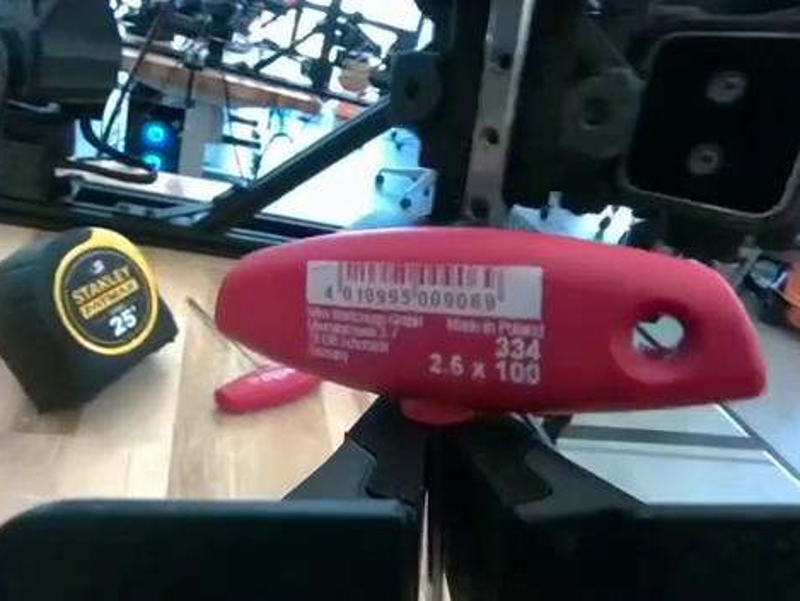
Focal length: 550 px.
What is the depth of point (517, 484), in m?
0.06
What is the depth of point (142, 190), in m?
0.51
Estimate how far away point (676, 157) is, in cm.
15.2
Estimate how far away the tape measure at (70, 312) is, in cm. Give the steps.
True size ~ 8.5 cm
Edge pixels: (4, 359), (145, 261)
Size in pixels = sqrt((145 - 4)**2 + (359 - 261)**2) = 172 px
Distance from the camera = focal length * true size / size in pixels = 550 * 8.5 / 172 = 27.2 cm
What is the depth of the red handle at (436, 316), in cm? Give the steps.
True size ~ 7.8 cm
Edge pixels: (217, 307), (752, 331)
Size in pixels = sqrt((752 - 217)**2 + (331 - 307)**2) = 536 px
Distance from the camera = focal length * true size / size in pixels = 550 * 7.8 / 536 = 8.0 cm
